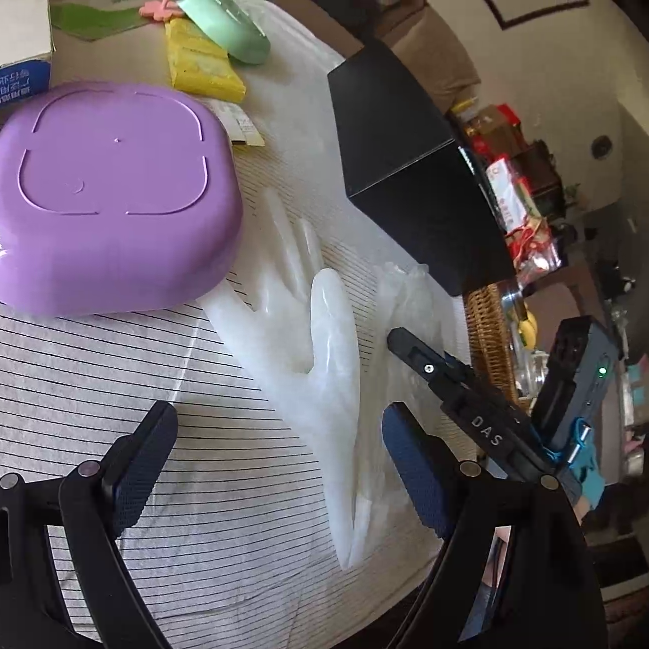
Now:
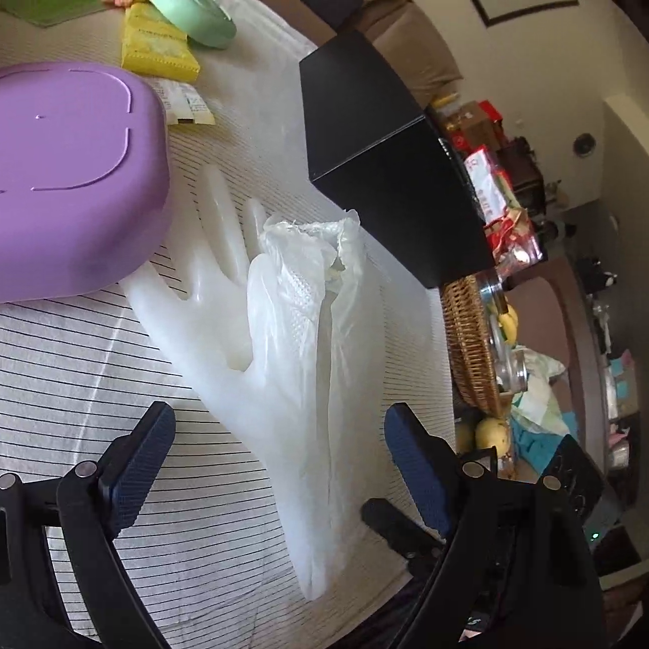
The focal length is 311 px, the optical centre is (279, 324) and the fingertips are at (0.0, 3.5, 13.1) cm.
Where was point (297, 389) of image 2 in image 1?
[351, 391]
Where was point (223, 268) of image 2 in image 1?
[286, 283]
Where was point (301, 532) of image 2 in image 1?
[342, 519]
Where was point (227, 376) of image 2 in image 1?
[292, 379]
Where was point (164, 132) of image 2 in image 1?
[232, 159]
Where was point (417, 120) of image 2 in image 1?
[445, 145]
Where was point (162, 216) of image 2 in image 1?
[240, 240]
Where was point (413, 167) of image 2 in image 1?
[441, 186]
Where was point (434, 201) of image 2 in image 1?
[460, 217]
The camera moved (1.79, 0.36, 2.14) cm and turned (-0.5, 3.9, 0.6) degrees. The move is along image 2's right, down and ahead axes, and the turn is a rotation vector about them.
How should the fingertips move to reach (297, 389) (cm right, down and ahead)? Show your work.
Same point in image 1: (351, 391)
Lens distortion: small
Without the rotation = (351, 391) rotated by (0.5, -3.9, -0.6) degrees = (330, 387)
Disparity in x = 330 − 297 = 33 px
Pixels from centre = 330 − 279 = 51 px
Depth = (focal length × move right − pixels from centre × move ahead) / disparity = (311 × 1.79 − 51 × 2.14) / 33 = (556.69 − 109.14) / 33 = 447.55 / 33 = 13.6 cm
Right of the camera = (x − centre x) × depth / focal length = (297 − 279) × 13.6 / 311 = 0.8 cm
Down from the camera = (y − centre y) × depth / focal length = (389 − 324) × 13.6 / 311 = 2.8 cm
From the fingertips = (right, down, depth) − fingertips = (0.8, 2.8, 13.6) − (0.0, 3.5, 13.1) = (0.8, -0.7, 0.5) cm
Between the fingers? maybe
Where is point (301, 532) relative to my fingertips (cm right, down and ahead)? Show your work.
Same point in image 1: (342, 519)
Lens distortion: too large to triangulate
Estimated depth ≈ 14.0 cm
Right of the camera ≈ 1.2 cm
Down from the camera ≈ 11.2 cm
From the fingertips = (right, down, depth) − fingertips = (1.2, 11.2, 14.0) − (0.0, 3.5, 13.1) = (1.2, 7.7, 0.9) cm
Between the fingers? no
